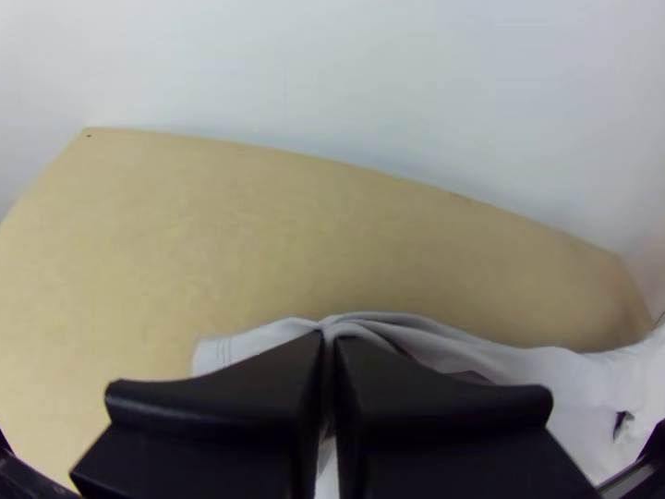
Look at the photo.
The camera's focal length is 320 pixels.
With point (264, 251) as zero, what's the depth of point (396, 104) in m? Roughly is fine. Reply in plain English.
The extra depth of point (396, 104) over point (264, 251) is 0.11 meters.
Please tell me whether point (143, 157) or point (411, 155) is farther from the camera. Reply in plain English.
In this photo, of point (143, 157) and point (411, 155), the more distant one is point (411, 155).
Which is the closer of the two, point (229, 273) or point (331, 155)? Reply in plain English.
Of the two, point (229, 273) and point (331, 155), the one nearest the camera is point (229, 273).
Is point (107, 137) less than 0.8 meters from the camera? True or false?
true
